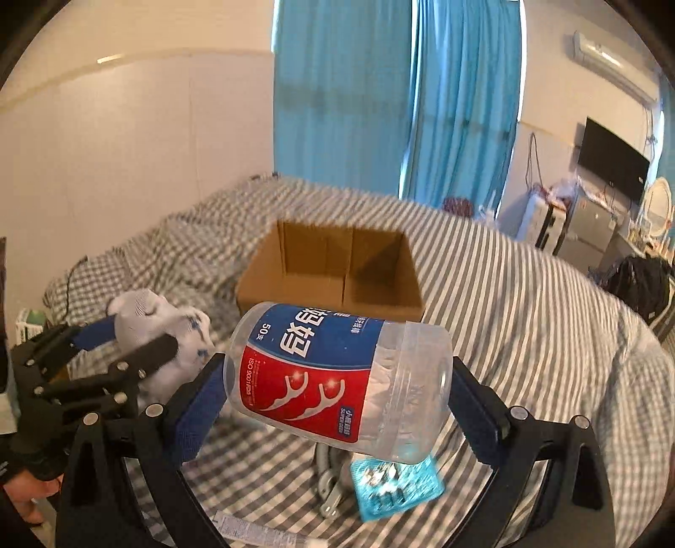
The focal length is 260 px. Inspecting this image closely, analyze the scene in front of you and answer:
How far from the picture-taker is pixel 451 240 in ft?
1.737

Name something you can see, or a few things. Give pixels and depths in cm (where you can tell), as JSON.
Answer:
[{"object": "glove", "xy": [152, 316]}, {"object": "grey metal clip", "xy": [329, 489], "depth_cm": 19.1}, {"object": "blue packet", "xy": [397, 480], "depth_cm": 18.2}, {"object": "clear plastic floss-pick jar", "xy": [338, 374]}, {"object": "grey checked bedspread", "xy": [506, 295], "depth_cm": 39.7}]

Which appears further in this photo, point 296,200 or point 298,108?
point 298,108

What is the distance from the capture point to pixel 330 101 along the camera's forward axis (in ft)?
3.329

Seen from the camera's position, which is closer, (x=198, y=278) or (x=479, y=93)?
(x=198, y=278)

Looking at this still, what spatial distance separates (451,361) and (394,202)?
63.2 centimetres

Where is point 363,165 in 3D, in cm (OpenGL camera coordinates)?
(16.1, 72.8, -149.5)

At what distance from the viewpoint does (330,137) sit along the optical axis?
1137 mm

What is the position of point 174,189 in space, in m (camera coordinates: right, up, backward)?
(-0.432, 0.250, -0.564)

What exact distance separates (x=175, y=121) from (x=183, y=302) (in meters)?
0.495

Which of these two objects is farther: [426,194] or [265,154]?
[426,194]

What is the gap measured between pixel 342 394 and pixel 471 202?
7.631 ft

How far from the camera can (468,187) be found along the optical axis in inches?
75.60

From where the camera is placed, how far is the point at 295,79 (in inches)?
31.31

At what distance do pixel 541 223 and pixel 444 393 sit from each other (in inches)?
70.79

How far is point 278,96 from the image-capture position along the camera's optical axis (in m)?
0.783

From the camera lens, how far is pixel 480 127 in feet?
5.180

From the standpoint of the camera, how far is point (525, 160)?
56.21 inches
